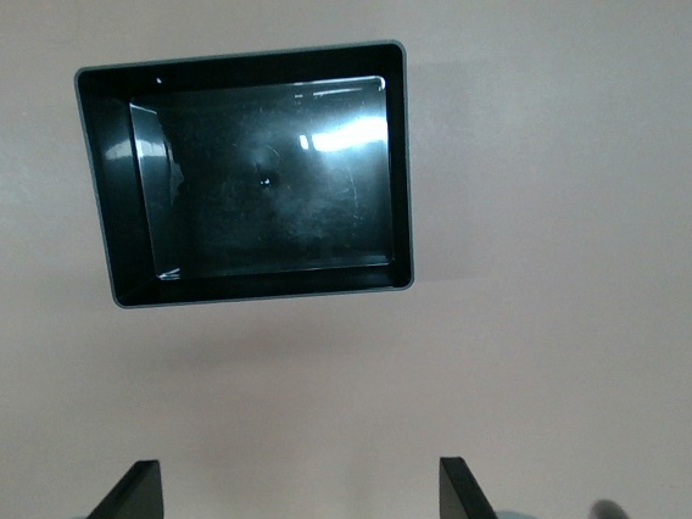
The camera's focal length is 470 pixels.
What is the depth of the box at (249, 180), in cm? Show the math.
True size ≈ 24.8 cm
Endpoints: (239, 55), (259, 298)
Apparent size = sqrt((259 - 239)^2 + (298 - 55)^2) = 244 px
Distance = focal length * true size / apparent size = 470 * 24.8 / 244 = 47.8 cm
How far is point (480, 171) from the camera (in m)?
0.558
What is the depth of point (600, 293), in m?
0.587
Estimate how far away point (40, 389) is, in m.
0.643
